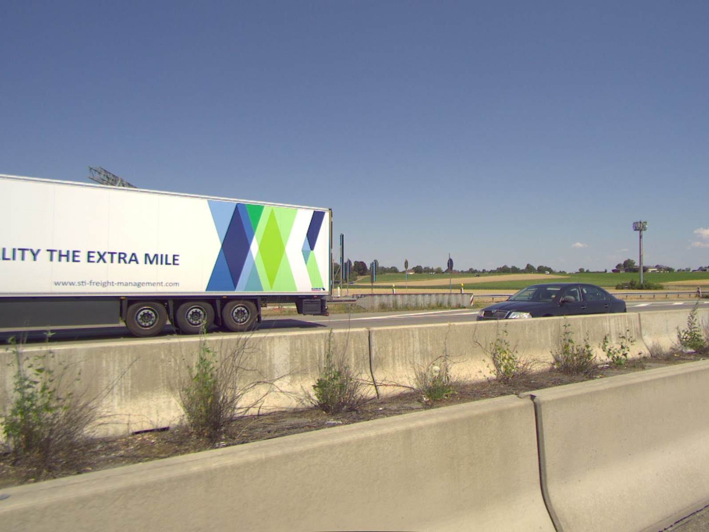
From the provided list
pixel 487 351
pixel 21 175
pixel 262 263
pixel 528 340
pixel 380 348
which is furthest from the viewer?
pixel 262 263

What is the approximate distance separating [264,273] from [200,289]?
1999mm

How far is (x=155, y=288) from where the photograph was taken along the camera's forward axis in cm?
1247

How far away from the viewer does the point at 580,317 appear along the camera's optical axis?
741 cm

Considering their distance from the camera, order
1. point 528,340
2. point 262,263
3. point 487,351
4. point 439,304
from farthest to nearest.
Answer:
point 439,304 > point 262,263 > point 528,340 > point 487,351

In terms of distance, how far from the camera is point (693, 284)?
47.0 metres

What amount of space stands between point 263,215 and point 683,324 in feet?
37.5

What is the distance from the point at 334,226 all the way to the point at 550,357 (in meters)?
9.77

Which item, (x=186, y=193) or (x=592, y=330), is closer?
(x=592, y=330)

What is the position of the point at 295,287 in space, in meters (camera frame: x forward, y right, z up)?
(14.72, -1.99, -0.70)

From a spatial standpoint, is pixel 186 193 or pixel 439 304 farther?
pixel 439 304

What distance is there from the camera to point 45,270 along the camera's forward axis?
454 inches

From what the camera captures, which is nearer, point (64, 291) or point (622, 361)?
point (622, 361)

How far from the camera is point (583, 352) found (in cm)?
638

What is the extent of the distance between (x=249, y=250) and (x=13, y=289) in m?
5.91

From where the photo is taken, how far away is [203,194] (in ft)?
43.5

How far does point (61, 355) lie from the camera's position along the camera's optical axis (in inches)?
348

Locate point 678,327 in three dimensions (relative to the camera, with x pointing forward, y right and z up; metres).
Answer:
(8.83, 6.72, -1.22)

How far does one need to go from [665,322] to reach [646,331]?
802mm

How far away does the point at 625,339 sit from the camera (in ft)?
25.8

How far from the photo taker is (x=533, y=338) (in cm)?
677

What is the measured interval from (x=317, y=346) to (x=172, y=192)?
966 cm

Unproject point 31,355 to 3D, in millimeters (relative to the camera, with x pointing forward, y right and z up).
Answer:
(8684, -6268, -1665)
